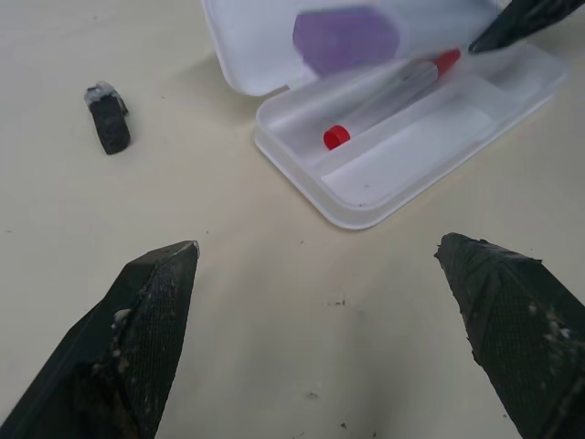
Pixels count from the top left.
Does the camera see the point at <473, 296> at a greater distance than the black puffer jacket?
Not in frame
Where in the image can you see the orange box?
Not visible
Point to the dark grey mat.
Dark grey mat not found
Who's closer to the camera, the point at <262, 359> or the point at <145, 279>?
The point at <145, 279>
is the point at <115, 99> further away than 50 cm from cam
No
